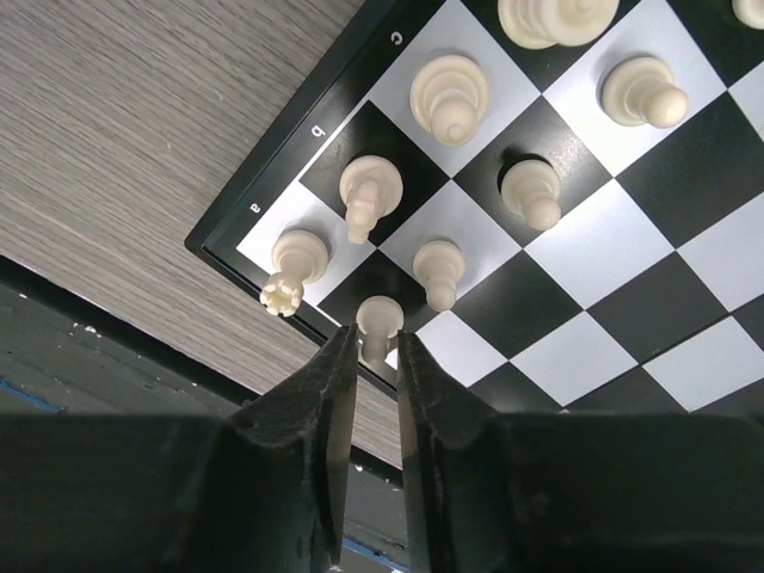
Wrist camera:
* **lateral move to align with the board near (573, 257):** right 60 millimetres
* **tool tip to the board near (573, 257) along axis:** 16 millimetres
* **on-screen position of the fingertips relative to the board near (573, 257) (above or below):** below
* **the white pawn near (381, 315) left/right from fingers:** right 2 millimetres
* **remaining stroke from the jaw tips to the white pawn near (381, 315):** 8 millimetres
